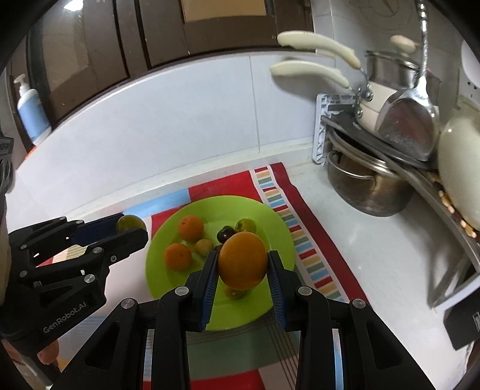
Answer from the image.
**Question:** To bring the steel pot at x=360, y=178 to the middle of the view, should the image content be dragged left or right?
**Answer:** Left

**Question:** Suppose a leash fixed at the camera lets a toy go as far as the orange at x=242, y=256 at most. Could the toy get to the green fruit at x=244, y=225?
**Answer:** No

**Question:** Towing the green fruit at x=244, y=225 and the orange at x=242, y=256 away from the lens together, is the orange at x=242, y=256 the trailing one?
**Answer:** Yes

